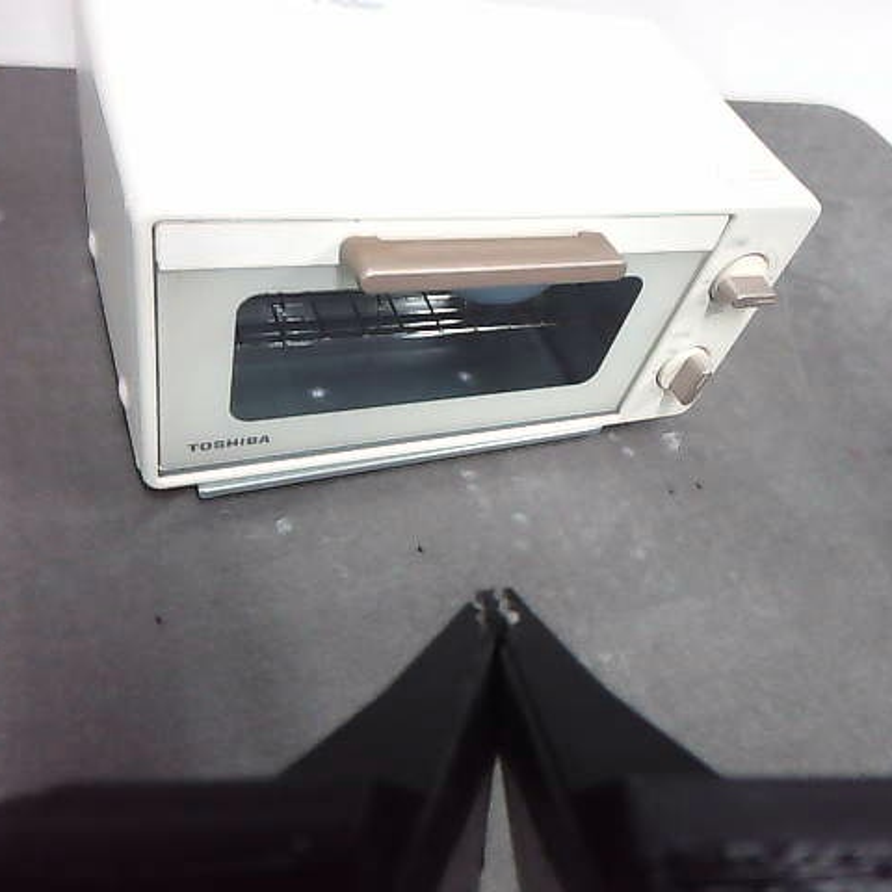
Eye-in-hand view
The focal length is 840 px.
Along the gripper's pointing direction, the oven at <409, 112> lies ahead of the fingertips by 332mm.
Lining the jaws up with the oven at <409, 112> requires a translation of 42mm left and 79mm up.
